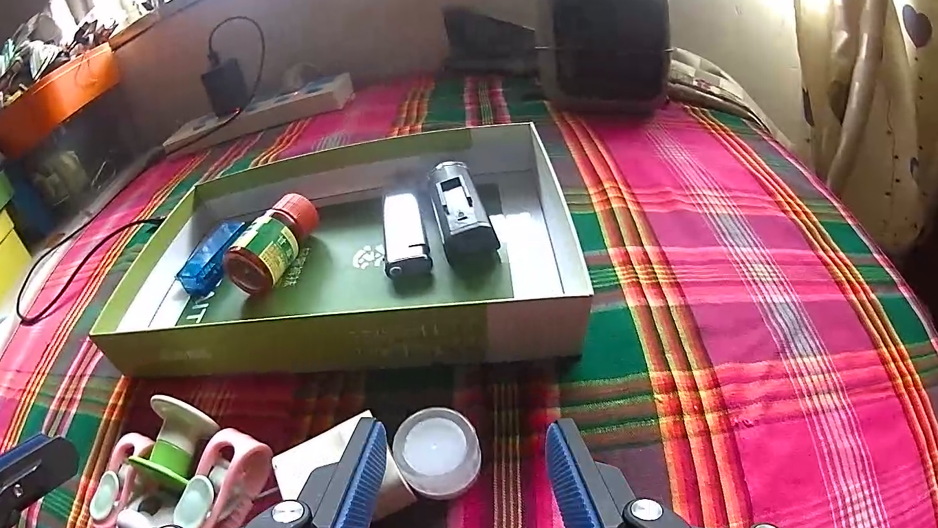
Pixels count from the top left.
Q: will need to grip the white lid near x=436, y=446, how wide is it
I need it in cm.
A: 2.6 cm
Q: What's the spatial distance between the shallow green-rimmed box near x=191, y=331 and the white lid near x=436, y=446? I need it in cm.
A: 11.4 cm
Q: Is the white lid near x=436, y=446 nearer to the camera than the shallow green-rimmed box, or the other way round?
A: the white lid
